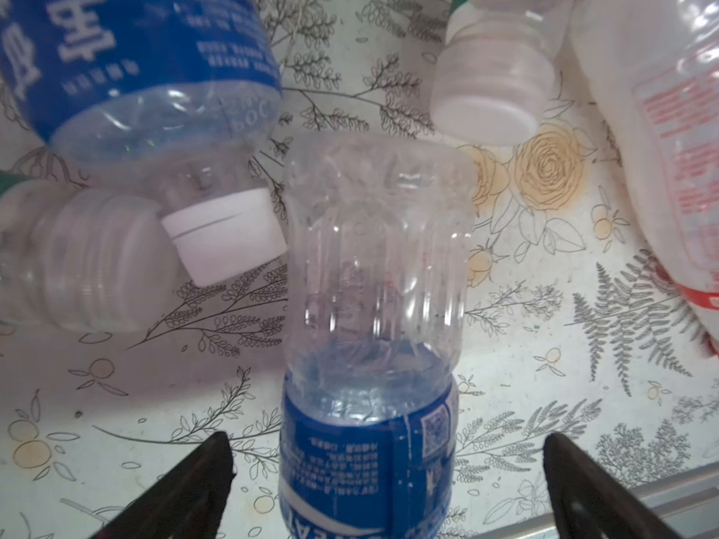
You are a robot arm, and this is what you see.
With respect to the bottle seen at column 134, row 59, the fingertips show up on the right side of the frame.
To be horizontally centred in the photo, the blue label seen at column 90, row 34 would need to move right.
